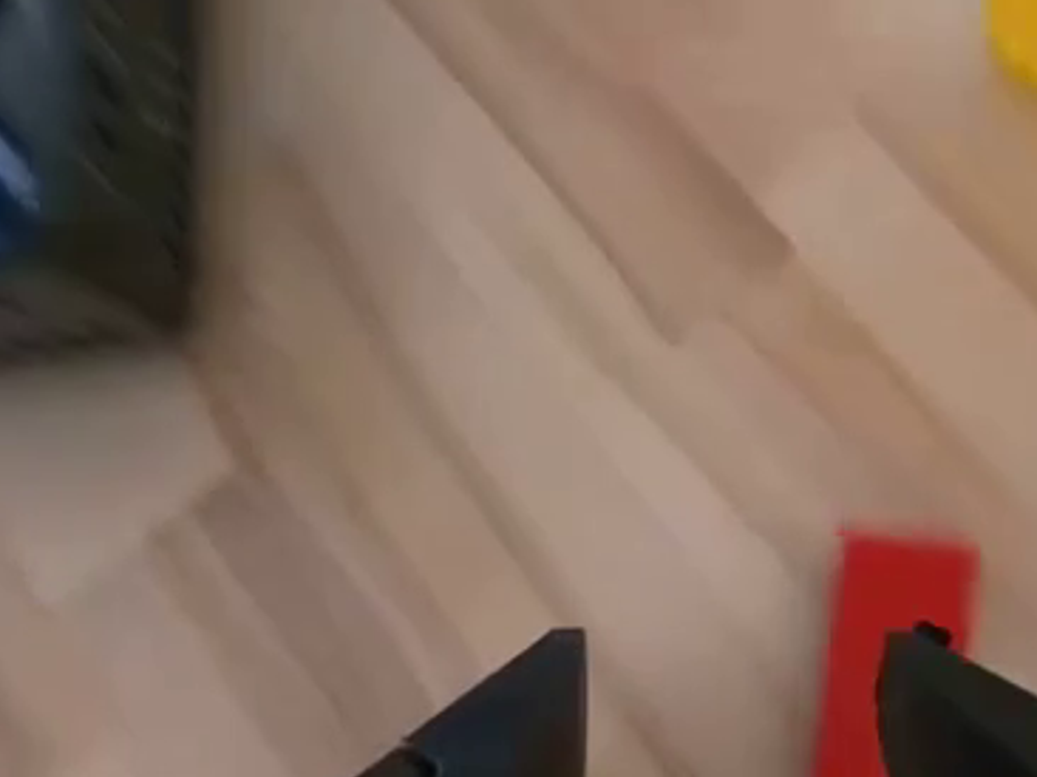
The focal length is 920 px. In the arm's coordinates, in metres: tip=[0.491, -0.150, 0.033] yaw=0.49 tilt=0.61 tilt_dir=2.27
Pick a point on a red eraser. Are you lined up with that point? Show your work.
Red eraser: pixel (905, 577)
Where the gripper would land if it went straight down: (755, 679)
Error right in the image: about 0.023 m
Error up in the image: about 0.015 m
Image right, in the arm's axes = (cos(yaw), sin(yaw)) = (cos(0.49), sin(0.49)) = (0.882, 0.471)
Image up, in the arm's axes = (-sin(yaw), cos(yaw)) = (-0.471, 0.882)
Move = error right * image right + error up * image up = 0.023 * (0.882, 0.471) + 0.015 * (-0.471, 0.882) = (0.013, 0.024) m
New position = tip + move = (0.491, -0.150) + (0.013, 0.024) = (0.504, -0.126) m
Distance to move = sqrt(0.013^2 + 0.024^2) = 0.027 m
Lined up (within 0.02 m)? 0.027 >= 0.02, so no
